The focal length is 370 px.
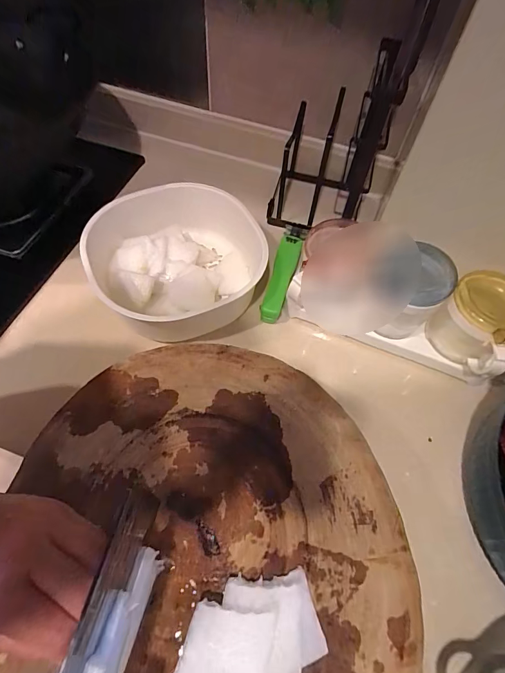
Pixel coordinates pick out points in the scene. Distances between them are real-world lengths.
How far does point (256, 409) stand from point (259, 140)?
474mm

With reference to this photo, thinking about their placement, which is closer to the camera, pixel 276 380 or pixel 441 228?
pixel 276 380

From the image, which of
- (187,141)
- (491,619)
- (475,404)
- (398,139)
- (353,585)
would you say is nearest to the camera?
(353,585)

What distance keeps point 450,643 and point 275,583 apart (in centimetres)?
19.4

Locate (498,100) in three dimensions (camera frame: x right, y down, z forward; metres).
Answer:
(0.218, -0.209, 0.329)

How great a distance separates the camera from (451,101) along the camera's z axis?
322mm

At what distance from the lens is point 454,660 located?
0.329 metres

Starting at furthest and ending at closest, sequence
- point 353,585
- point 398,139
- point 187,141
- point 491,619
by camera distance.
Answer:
point 187,141, point 398,139, point 491,619, point 353,585

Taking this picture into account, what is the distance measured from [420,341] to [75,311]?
1.468 feet

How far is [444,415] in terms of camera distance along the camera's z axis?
1.448 feet

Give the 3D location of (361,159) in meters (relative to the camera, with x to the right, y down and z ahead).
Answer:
(0.170, -0.278, 0.583)

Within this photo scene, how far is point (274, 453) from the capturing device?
12.99 inches

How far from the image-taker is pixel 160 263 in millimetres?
498

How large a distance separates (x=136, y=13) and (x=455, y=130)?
1.740 feet

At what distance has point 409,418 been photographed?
17.23 inches

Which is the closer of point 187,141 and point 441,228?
point 441,228

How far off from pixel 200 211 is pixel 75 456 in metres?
0.357

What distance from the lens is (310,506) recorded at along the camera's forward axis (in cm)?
30.9

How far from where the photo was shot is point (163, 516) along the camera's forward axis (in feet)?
0.985

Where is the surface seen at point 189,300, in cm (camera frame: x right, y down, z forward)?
(-8.4, -4.8, 49.2)

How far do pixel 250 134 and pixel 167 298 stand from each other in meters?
0.330

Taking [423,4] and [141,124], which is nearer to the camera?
[423,4]

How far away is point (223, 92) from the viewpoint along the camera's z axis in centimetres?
73.0
